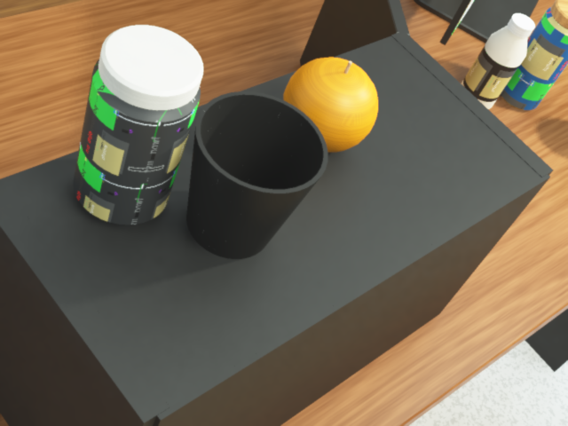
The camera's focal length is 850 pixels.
Prompt: Please tell me whether the jar at (137, 123) or the bottle at (499, 60) is farther from the camera.
a: the jar
b: the bottle
Response: b

Prompt: Check which of the surface at (157, 420) and the cup at (256, 157) is farther from the camera.
a: the cup at (256, 157)
b: the surface at (157, 420)
Response: a

Prompt: Please tell me the depth of the surface at (379, 330) as seen from the camera.
a: 722 millimetres
b: 1093 millimetres
Response: a

Prompt: Tell me how much more distant the surface at (90, 72) is than the surface at (209, 394).
a: 863 millimetres
b: 442 millimetres
Response: b

Prompt: i need the depth for the surface at (150, 161)
a: 236 millimetres
b: 506 millimetres
c: 1084 millimetres
d: 2323 millimetres
Response: b

Prompt: Tell me how far into the scene the surface at (421, 89) sits, measured from the camera.
a: 1054 millimetres
b: 524 millimetres
c: 743 millimetres
Response: c

Prompt: How far does the surface at (256, 335) lie from the point of view of this shot?
a: 956 millimetres
b: 296 millimetres
c: 165 millimetres
d: 532 millimetres
Response: d

